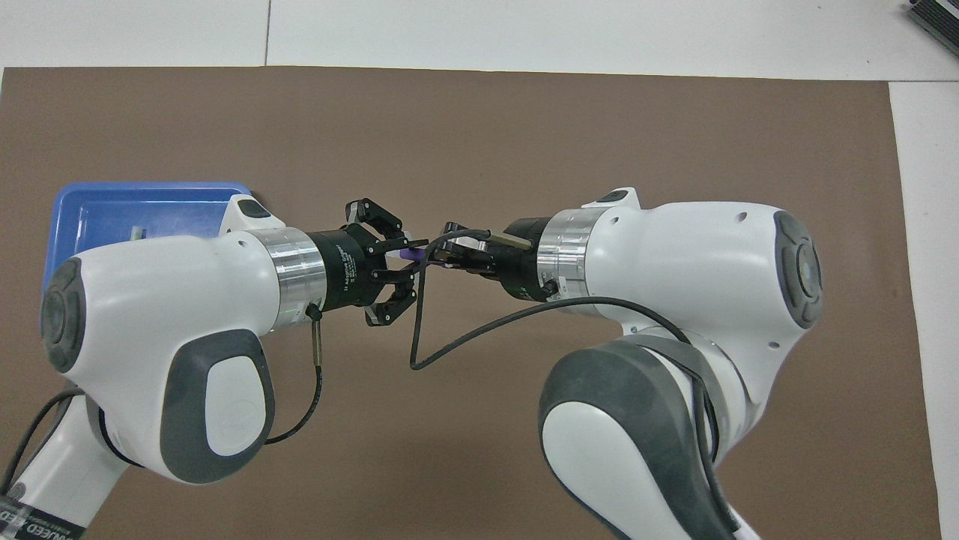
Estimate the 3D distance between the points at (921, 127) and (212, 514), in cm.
138.8
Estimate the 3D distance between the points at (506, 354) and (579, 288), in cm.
49.5
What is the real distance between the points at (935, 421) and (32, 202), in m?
1.58
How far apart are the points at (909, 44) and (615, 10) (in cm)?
54.8
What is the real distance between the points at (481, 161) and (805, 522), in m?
0.80
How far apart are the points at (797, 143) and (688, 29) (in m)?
0.29
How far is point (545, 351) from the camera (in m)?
0.86
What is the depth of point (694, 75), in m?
0.94
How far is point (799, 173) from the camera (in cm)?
91.9
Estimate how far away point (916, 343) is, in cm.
86.7
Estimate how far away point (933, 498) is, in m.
0.83
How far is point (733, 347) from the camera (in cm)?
33.1
